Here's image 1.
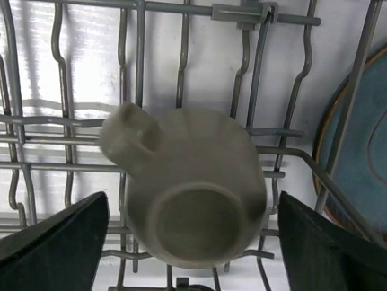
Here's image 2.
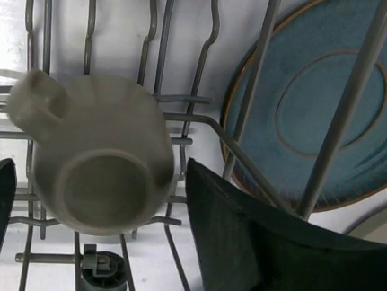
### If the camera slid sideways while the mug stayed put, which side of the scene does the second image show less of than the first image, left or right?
left

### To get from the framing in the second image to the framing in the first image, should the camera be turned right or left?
left

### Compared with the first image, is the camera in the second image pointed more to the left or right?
right

